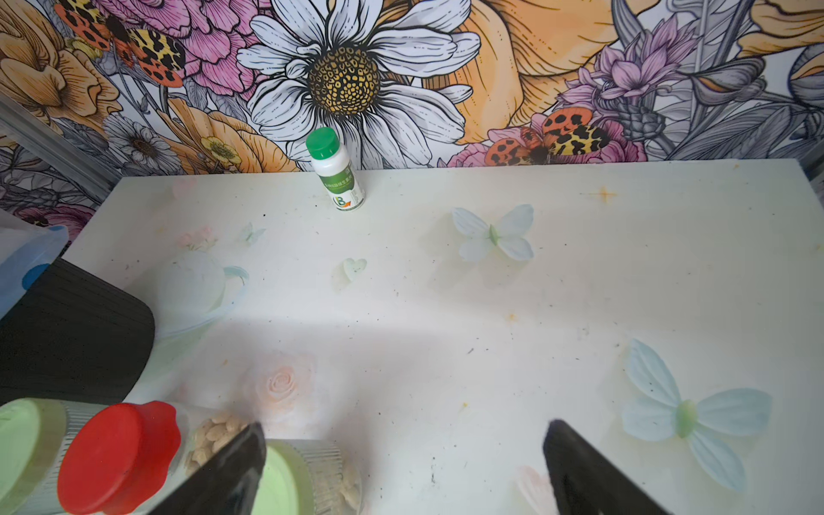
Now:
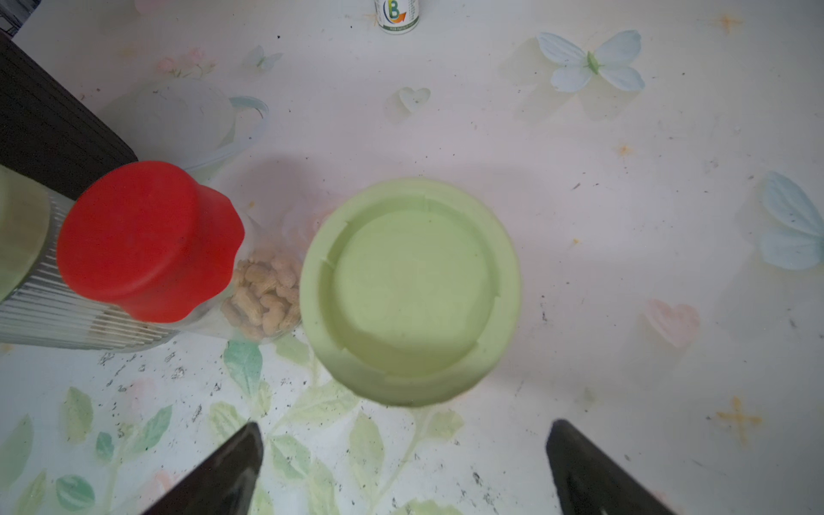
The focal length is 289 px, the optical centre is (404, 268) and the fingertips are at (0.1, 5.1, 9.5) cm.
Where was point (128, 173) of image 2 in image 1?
[107, 416]
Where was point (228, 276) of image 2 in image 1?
[164, 476]
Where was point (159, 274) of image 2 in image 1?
[110, 496]
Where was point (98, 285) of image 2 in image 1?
[77, 504]
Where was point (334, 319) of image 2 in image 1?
out of view
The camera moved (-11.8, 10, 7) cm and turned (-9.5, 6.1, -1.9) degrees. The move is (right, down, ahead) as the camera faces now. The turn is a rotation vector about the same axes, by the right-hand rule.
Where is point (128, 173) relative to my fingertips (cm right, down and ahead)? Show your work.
Match in image 1: (107, 416)
Lens distortion: small, but non-square pixels can throw off triangulation
Depth ≈ 13.4 cm
Right of the camera ≈ -12.9 cm
Down from the camera ≈ -4.2 cm
Offset = (right, down, depth) − fingertips = (-12.9, -4.2, 13.4) − (0.1, 5.1, 9.5) = (-13.0, -9.3, 3.9) cm
Would closing now pinch that exact spot? no
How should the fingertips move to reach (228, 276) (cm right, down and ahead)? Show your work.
Match in image 1: (164, 476)
Lens distortion: small, but non-square pixels can throw off triangulation
Depth ≈ 14.5 cm
Right of the camera = (x − centre x) × depth / focal length = (228 − 404) × 14.5 / 289 = -8.8 cm
Down from the camera = (y − centre y) × depth / focal length = (276 − 268) × 14.5 / 289 = 0.4 cm
Offset = (right, down, depth) − fingertips = (-8.8, 0.4, 14.5) − (0.1, 5.1, 9.5) = (-8.9, -4.7, 5.0) cm
Would closing now pinch that exact spot? no
